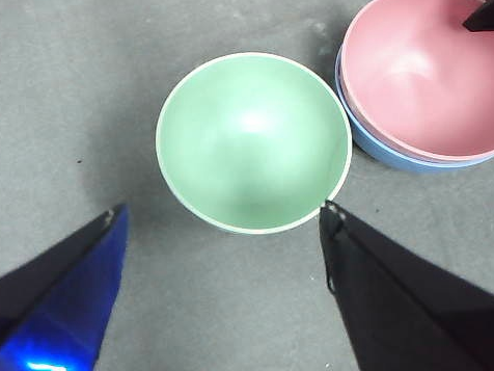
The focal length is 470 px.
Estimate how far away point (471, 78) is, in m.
0.425
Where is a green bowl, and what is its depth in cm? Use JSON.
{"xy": [254, 131], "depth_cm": 43.6}
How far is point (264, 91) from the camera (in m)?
0.422
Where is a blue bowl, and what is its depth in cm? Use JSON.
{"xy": [369, 144], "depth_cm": 37.9}
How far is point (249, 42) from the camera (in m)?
0.493
